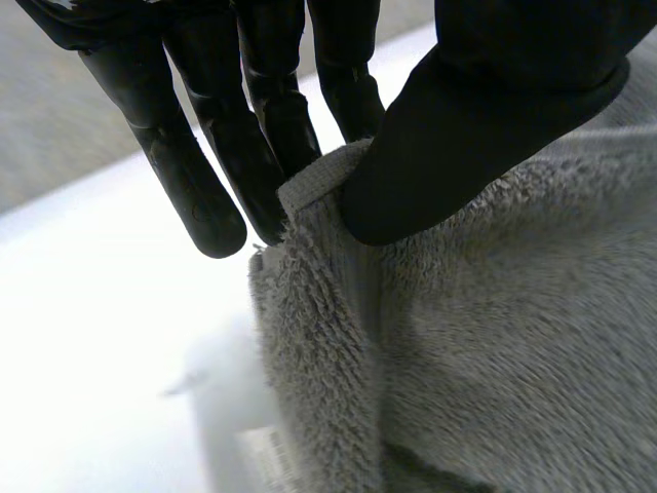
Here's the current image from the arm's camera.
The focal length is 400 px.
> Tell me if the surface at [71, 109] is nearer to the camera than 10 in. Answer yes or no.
no
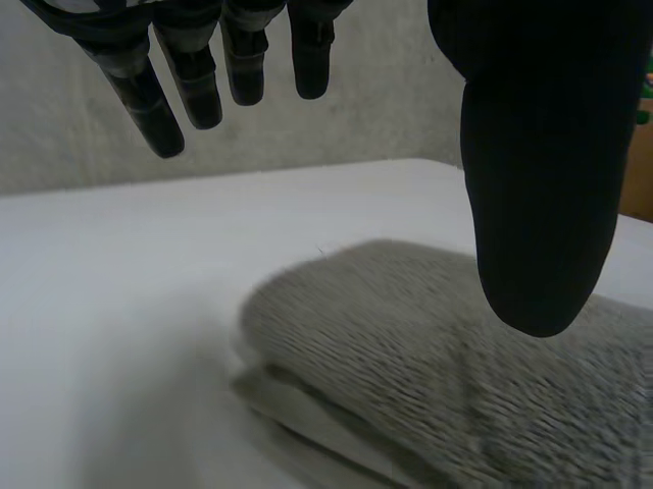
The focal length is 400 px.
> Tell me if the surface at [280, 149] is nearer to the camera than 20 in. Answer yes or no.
no
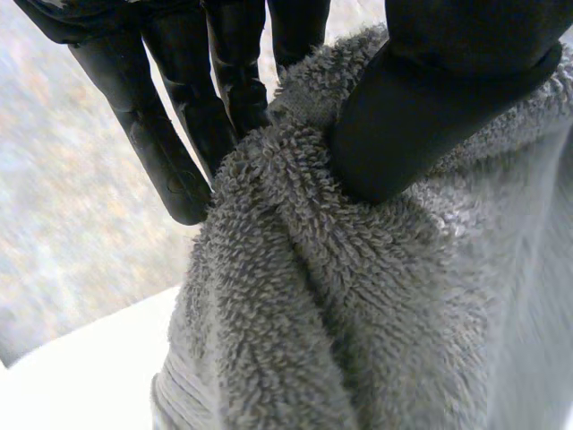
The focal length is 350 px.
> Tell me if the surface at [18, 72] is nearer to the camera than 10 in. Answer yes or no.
no
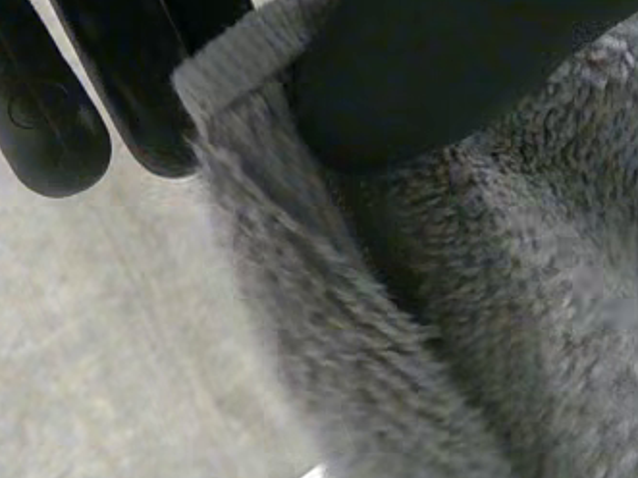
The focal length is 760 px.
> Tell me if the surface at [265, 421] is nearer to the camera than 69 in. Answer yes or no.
yes
